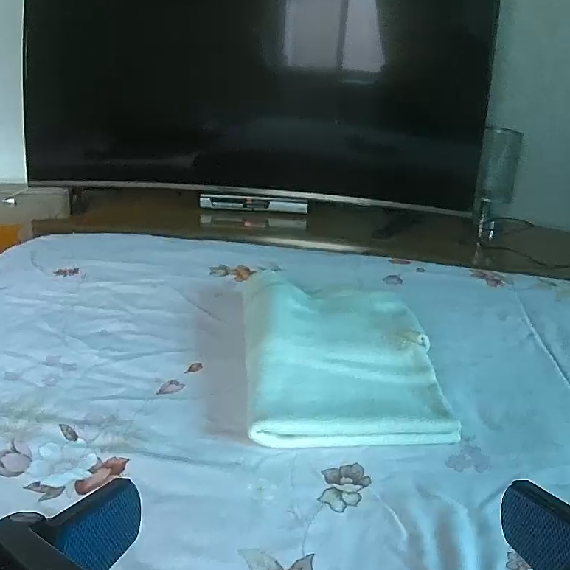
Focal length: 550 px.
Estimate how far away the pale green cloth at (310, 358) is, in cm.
55.0
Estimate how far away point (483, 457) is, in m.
0.46
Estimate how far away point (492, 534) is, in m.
0.38
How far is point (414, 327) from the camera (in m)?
0.60
